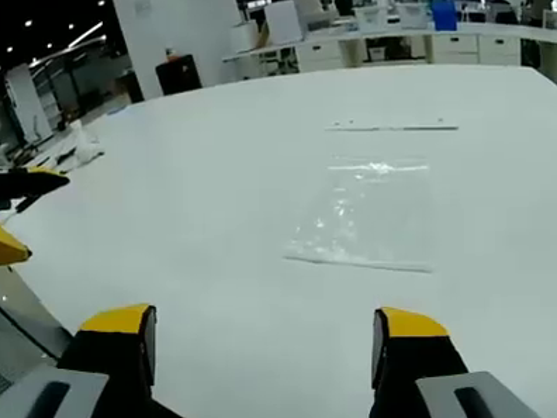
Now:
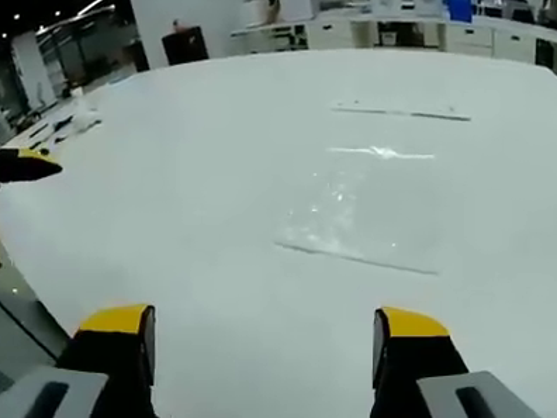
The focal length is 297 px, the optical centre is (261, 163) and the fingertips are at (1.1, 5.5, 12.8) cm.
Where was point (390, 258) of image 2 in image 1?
[391, 262]
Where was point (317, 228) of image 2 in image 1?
[321, 241]
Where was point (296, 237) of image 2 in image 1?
[302, 250]
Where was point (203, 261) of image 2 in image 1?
[212, 275]
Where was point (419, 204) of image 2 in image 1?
[416, 212]
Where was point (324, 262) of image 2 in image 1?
[328, 271]
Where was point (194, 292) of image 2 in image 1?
[204, 302]
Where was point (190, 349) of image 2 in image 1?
[196, 356]
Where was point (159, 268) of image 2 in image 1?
[167, 281]
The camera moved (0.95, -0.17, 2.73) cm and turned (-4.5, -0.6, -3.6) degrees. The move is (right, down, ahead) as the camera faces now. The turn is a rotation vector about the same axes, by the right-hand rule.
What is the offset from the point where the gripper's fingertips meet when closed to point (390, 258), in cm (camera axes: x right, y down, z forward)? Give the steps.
Match in image 1: (391, 262)
Lens distortion: too large to triangulate
Depth by eye ≈ 26.5 cm
Right of the camera ≈ 12.8 cm
Down from the camera ≈ 9.4 cm
From the fingertips = (right, down, depth) - fingertips = (12.8, 9.4, 26.5) - (1.1, 5.5, 12.8) = (11.7, 3.9, 13.7) cm
Between the fingers? no
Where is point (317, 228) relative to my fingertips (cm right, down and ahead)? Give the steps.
Match in image 1: (321, 241)
Lens distortion: small
Corrected for the turn = (321, 241) rotated by (4.5, 0.6, 3.6) degrees = (319, 220)
Shift in y = 220 - 228 = -8 px, too small to triangulate
Depth by eye ≈ 32.5 cm
Right of the camera ≈ 6.2 cm
Down from the camera ≈ 7.3 cm
From the fingertips = (right, down, depth) - fingertips = (6.2, 7.3, 32.5) - (1.1, 5.5, 12.8) = (5.1, 1.8, 19.7) cm
Between the fingers? no
